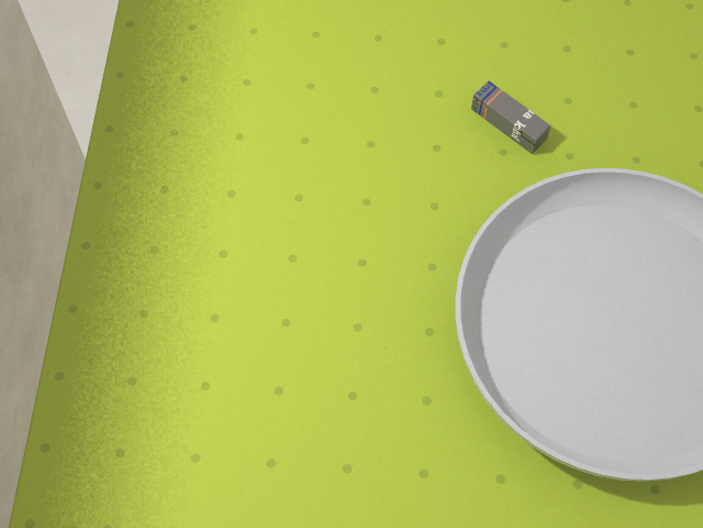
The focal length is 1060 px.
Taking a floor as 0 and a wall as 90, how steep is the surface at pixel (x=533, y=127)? 0 deg
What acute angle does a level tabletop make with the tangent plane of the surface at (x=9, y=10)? 90 deg
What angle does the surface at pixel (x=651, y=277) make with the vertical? 90 deg
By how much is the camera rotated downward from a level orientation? 64 deg
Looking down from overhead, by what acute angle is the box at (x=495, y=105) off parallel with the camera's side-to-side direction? 43 deg
